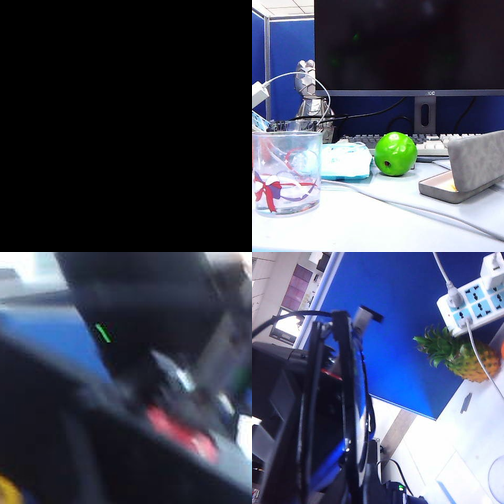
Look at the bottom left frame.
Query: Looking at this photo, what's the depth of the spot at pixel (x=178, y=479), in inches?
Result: Depth: 6.3 inches.
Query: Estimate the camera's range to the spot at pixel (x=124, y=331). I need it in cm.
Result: About 25.2 centimeters from the camera.
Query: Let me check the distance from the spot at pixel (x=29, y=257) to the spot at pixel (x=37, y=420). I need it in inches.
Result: Close to 76.3 inches.
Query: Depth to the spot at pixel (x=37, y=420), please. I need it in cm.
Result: 19.3 centimeters.
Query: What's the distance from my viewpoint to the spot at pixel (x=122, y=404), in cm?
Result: I'd say 16.5 centimeters.
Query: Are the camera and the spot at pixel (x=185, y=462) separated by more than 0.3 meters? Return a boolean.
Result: false
